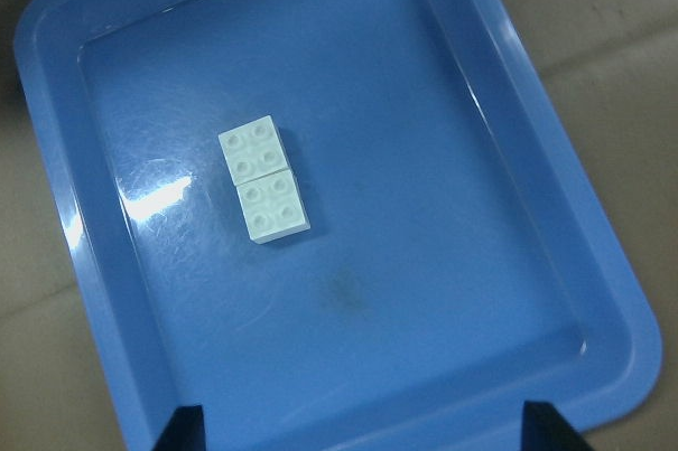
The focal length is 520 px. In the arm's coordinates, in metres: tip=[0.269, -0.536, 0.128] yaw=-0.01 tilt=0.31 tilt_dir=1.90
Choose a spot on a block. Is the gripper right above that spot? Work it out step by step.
Block: pixel (272, 209)
Where the gripper would land: (371, 379)
Error right in the picture ≈ -0.050 m
Error up in the picture ≈ 0.092 m
Picture right, in the arm's axes = (cos(yaw), sin(yaw)) = (cos(-0.01), sin(-0.01)) = (1.000, -0.010)
Picture up, in the arm's axes = (-sin(yaw), cos(yaw)) = (0.010, 1.000)
Move = error right × picture right + error up × picture up = -0.050 × (1.000, -0.010) + 0.092 × (0.010, 1.000) = (-0.049, 0.092) m
Goal = tip + move = (0.269, -0.536) + (-0.049, 0.092) = (0.220, -0.444) m
Length of the move = √((-0.049)² + 0.092²) = 0.104 m
Lined up (within 0.02 m)? 0.104 ≥ 0.02, so no
